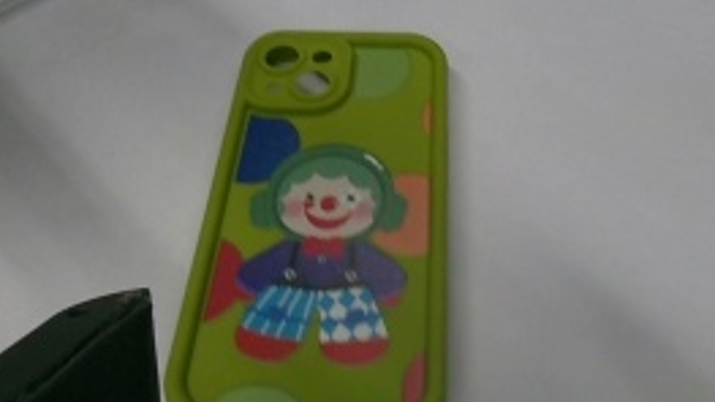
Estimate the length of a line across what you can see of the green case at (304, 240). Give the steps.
Actual size ≈ 7.3 cm
Edge pixels: (200, 240), (445, 242)
Size in the image = √((445 − 200)² + (242 − 240)²) = 245 px
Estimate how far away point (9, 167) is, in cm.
21.1
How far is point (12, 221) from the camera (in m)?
0.199
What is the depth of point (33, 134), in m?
0.218
